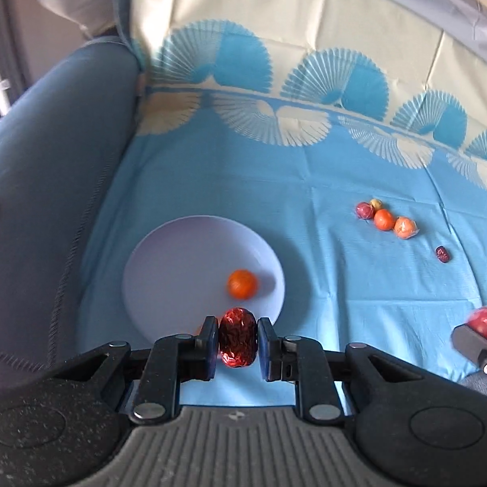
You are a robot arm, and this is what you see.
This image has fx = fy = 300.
Which statement about distance from the camera is false: the wrinkled red date is nearer or the orange fruit located at x=243, y=283 is nearer?
Answer:
the orange fruit is nearer
Making a collage where they overlap and the real depth order is kept, which of the orange fruit located at x=243, y=283 or the wrinkled red date goes in front?
Answer:
the wrinkled red date
